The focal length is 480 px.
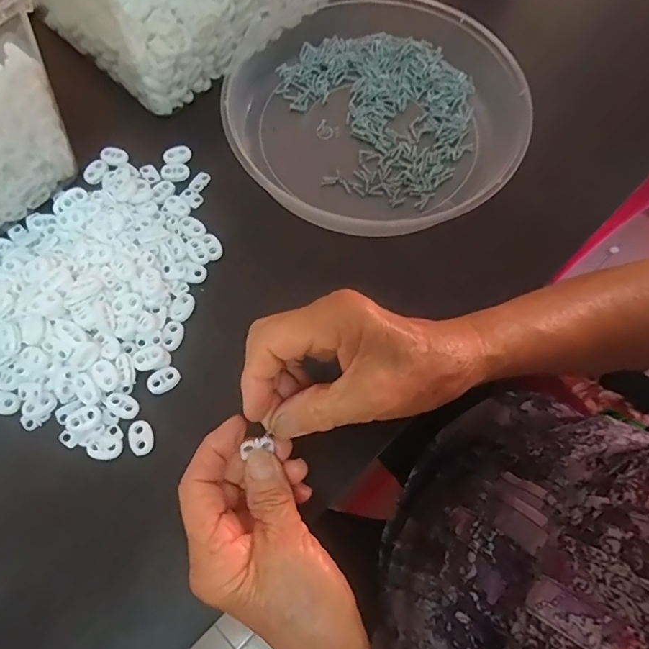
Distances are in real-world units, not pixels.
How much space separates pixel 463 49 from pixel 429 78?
0.035 meters

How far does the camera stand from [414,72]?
44.8 centimetres

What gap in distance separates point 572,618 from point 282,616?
15.1cm

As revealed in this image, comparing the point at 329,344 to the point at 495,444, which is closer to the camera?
the point at 329,344

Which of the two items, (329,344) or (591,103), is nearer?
(329,344)

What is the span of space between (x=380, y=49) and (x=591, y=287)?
0.293 meters

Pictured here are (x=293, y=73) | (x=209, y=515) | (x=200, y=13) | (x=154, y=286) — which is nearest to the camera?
(x=209, y=515)

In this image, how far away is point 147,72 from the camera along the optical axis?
1.221ft

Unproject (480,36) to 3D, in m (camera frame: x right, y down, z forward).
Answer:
(0.128, -0.238, 0.428)

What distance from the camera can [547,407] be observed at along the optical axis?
516mm

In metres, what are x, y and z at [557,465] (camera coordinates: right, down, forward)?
(0.166, 0.103, 0.357)

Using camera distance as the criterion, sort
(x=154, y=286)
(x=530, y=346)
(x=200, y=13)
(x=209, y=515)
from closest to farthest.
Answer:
1. (x=209, y=515)
2. (x=530, y=346)
3. (x=154, y=286)
4. (x=200, y=13)

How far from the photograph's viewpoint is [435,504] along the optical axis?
0.409 metres

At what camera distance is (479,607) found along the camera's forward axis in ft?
0.999

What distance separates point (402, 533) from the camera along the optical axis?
0.424 m

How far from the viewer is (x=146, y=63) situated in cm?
36.7

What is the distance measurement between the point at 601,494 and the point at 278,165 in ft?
1.057

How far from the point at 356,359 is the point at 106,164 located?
28.9cm

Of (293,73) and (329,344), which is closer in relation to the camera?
(329,344)

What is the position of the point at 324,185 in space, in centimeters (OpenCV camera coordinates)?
(-0.1, -11.2, 39.8)

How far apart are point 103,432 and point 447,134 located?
0.359 m

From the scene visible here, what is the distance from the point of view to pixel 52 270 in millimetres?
318

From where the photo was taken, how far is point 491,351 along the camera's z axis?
0.257 meters
